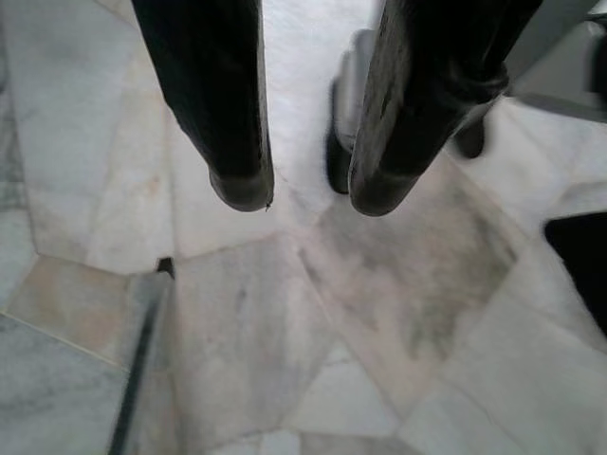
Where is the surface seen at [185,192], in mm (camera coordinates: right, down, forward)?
(-200, -47, 643)

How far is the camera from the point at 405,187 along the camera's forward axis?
84 mm

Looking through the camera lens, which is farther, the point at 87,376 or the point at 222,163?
the point at 87,376

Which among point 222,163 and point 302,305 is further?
point 302,305

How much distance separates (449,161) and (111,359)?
2.100 ft

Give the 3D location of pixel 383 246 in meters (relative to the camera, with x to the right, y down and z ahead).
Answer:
(0.133, 0.044, 0.646)

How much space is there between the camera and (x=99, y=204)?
0.627 m

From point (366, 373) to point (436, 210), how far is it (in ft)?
0.977

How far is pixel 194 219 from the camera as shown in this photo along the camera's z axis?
63.9 cm

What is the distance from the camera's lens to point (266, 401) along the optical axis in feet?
2.032

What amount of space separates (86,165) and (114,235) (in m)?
0.124

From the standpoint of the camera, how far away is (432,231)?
0.653 meters

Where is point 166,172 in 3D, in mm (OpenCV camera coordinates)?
(-232, -80, 643)

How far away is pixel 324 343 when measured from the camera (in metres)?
0.636

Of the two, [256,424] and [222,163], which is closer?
[222,163]

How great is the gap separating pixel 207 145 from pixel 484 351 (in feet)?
2.331

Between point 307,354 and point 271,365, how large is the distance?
0.200 ft

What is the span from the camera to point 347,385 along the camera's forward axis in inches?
24.79

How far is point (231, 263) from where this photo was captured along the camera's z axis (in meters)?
0.634

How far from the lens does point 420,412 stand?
63.3 centimetres

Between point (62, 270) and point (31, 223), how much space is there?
9.1 centimetres
